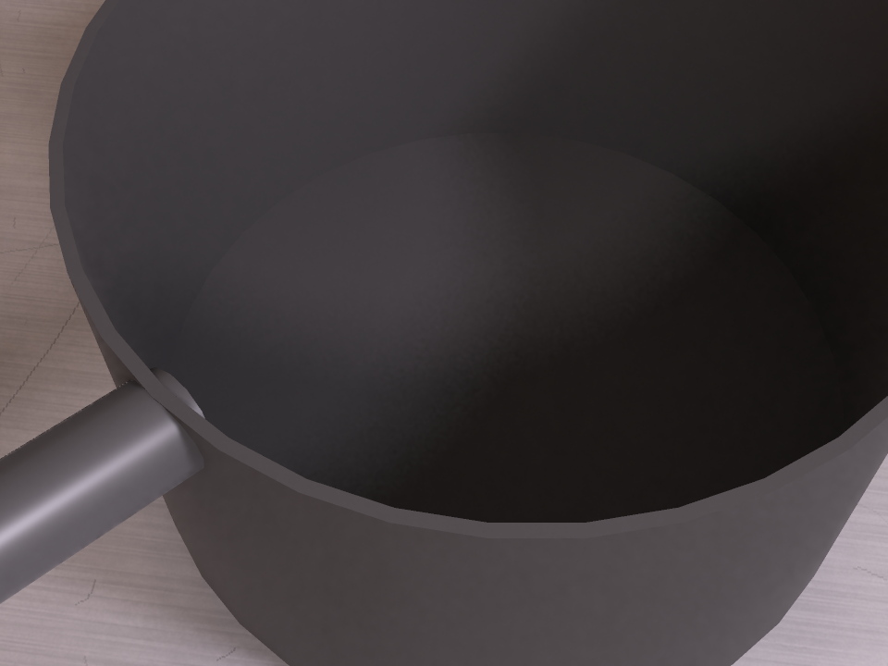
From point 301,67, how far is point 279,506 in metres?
0.17

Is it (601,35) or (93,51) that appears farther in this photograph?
(601,35)

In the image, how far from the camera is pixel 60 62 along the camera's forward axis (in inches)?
18.48

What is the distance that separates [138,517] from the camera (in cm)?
37.6

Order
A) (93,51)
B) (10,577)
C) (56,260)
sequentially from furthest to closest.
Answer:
(56,260) → (93,51) → (10,577)

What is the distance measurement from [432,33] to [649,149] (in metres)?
0.08

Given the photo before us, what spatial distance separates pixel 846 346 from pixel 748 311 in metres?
0.03

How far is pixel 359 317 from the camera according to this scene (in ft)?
1.34

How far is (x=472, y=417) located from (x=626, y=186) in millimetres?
95

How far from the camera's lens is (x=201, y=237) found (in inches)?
15.86

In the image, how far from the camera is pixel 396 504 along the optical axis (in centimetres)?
37.4

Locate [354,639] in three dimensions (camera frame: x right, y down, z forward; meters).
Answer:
(-0.020, 0.067, 0.309)

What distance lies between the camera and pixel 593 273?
1.364 feet

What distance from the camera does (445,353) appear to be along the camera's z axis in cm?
40.0

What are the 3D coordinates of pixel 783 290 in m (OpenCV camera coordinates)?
(0.099, -0.012, 0.412)

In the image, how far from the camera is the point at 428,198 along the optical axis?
17.00 inches

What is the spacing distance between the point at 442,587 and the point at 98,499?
0.218 ft

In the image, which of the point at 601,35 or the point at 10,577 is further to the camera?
the point at 601,35

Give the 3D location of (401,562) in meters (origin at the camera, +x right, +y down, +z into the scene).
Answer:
(-0.008, 0.043, 0.263)

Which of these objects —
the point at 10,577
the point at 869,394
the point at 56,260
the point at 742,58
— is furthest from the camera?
the point at 56,260

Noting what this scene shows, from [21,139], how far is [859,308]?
262 mm

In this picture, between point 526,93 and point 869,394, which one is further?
point 526,93

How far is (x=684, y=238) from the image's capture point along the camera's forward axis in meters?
0.42
